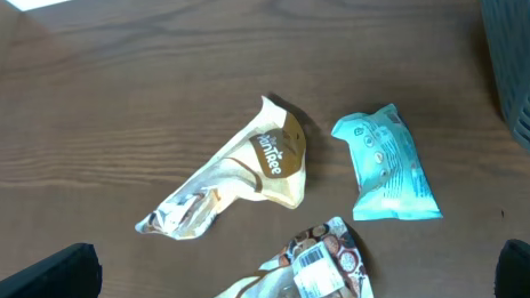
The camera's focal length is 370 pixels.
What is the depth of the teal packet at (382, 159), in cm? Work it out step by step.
True span ≈ 10.3 cm
Endpoints: (371, 115), (398, 219)
Span in pixels = √((398 − 371)² + (219 − 115)²) = 107 px
Distance = focal length × true span ÷ span in pixels = 370 × 10.3 ÷ 107 = 35.6 cm
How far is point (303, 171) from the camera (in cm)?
38.3
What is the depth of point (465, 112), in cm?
38.2
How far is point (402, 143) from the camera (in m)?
0.354
